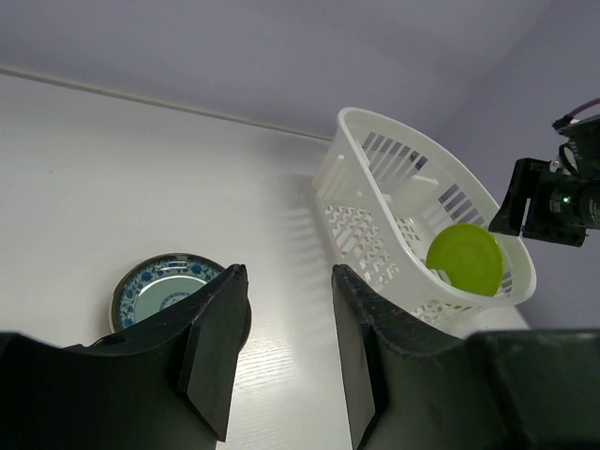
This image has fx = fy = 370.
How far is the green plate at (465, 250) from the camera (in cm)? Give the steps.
True size ≈ 13.2 cm
Edges: (433, 240), (503, 274)
Size in pixels = √((503 − 433)² + (274 − 240)²) = 78 px
Distance from the camera = focal length × true size / size in pixels = 370 × 13.2 / 78 = 62.6 cm
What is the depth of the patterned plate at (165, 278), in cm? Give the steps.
True size ≈ 11.9 cm
Edges: (111, 306), (205, 258)
Size in pixels = √((205 − 111)² + (306 − 258)²) = 106 px
Distance from the camera = focal length × true size / size in pixels = 370 × 11.9 / 106 = 41.5 cm
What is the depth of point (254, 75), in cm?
72.6
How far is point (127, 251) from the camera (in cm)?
44.8
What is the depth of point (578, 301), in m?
0.735
